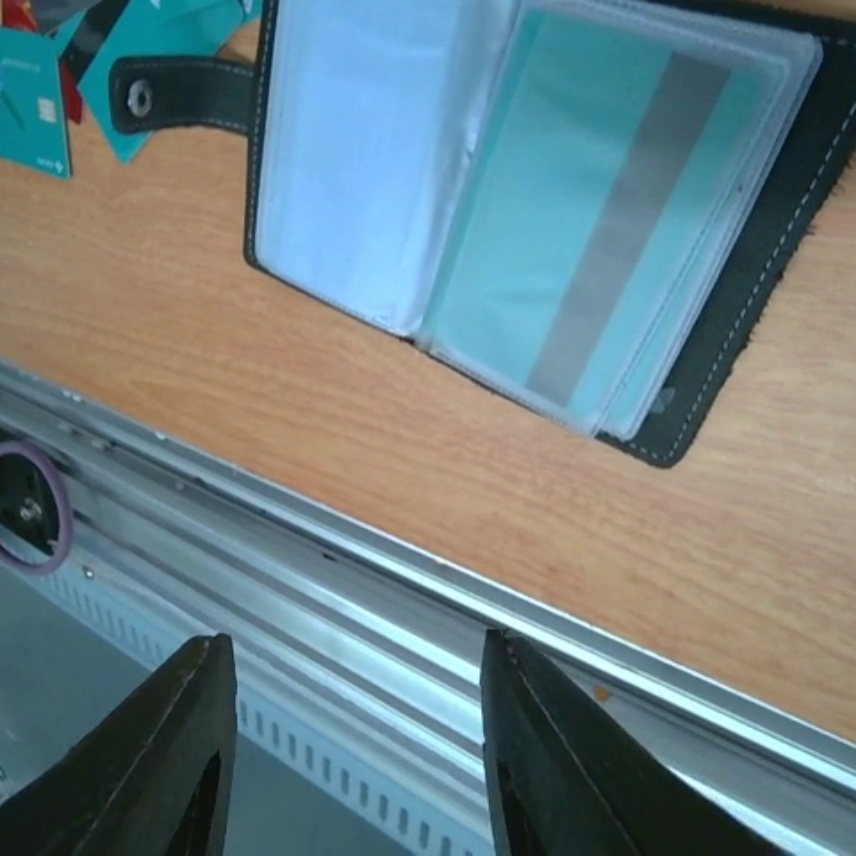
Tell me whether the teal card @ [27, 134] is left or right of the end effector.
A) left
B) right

A

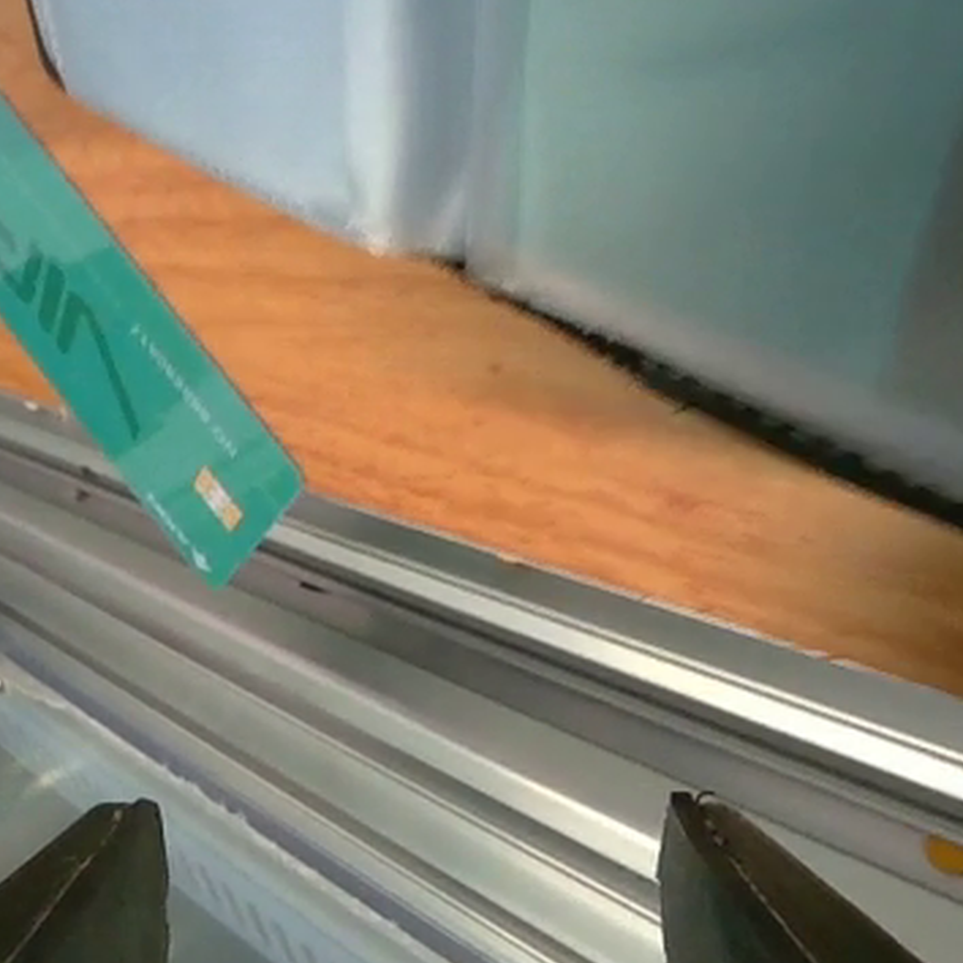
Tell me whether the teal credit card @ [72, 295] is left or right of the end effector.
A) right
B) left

B

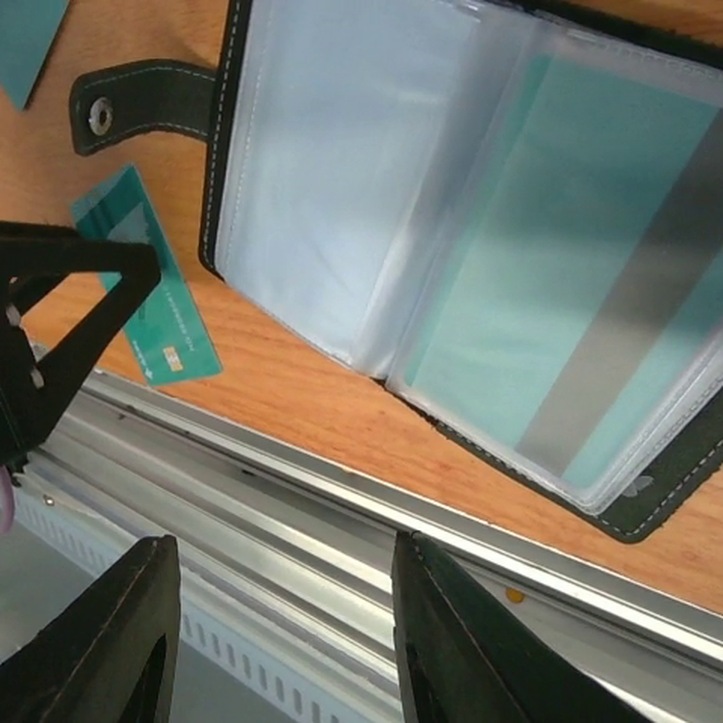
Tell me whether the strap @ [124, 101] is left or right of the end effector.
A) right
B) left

B

